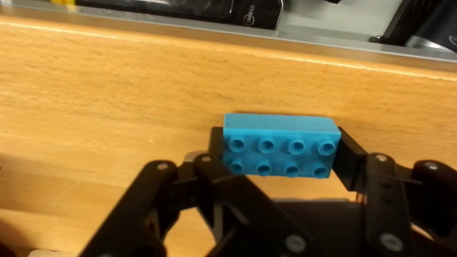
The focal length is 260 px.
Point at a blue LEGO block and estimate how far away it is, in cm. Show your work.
Position in the image: (281, 145)
Endpoints: (223, 143), (337, 148)
Span in the image = sqrt((337 - 223)^2 + (148 - 143)^2) = 114 px
Real span ≈ 6.4 cm
Distance = focal length * real span / span in the image = 260 * 6.4 / 114 = 14.6 cm
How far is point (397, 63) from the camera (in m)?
0.151
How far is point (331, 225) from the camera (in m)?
0.084
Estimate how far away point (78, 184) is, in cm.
20.8
